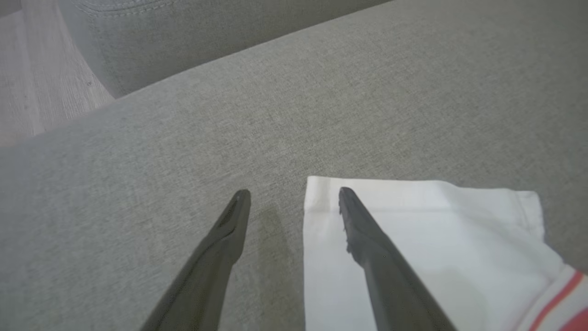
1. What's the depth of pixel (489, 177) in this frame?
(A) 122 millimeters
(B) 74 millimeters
A
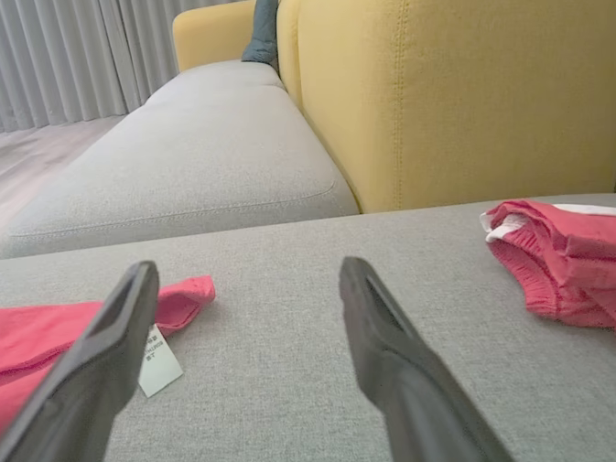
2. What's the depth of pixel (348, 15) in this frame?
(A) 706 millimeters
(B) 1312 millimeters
A
